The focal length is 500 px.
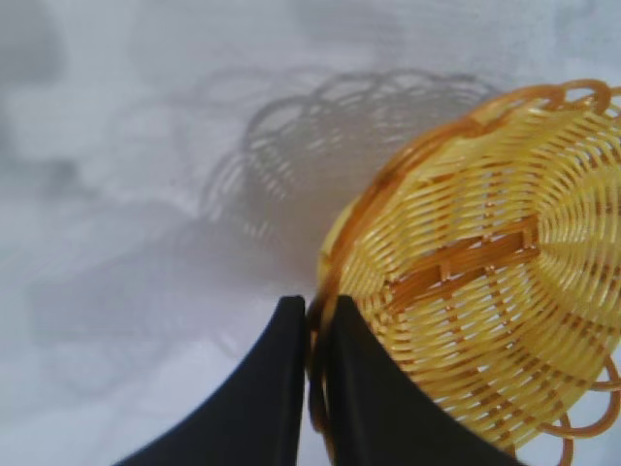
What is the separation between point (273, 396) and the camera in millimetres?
78

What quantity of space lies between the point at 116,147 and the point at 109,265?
3.7cm

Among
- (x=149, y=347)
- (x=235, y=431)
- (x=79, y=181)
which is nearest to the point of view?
(x=235, y=431)

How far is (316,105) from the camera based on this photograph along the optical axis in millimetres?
186

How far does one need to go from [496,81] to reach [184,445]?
0.701 feet

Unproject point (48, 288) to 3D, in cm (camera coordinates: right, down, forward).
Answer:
(-8.1, 2.1, 15.1)

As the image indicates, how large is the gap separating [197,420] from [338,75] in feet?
0.479

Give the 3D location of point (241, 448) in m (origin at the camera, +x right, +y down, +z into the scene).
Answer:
(-0.009, 0.028, 0.062)

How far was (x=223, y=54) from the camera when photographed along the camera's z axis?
16.6cm

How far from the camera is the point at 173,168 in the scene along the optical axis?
0.538 ft

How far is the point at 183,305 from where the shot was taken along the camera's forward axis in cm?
17.4

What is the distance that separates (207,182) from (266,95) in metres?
0.037

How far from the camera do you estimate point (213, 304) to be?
0.591 ft

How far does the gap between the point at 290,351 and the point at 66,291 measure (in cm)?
9.4

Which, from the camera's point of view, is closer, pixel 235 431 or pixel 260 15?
pixel 235 431

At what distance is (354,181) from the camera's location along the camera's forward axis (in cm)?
20.0

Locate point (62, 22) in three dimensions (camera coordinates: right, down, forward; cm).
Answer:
(-7.1, -5.5, 14.1)

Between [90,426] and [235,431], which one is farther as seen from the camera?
[90,426]

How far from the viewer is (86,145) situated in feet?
0.491

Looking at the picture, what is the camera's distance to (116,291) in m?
0.162

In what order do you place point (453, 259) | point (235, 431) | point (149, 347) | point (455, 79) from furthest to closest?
point (455, 79) > point (453, 259) > point (149, 347) > point (235, 431)

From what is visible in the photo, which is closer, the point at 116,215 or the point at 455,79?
the point at 116,215
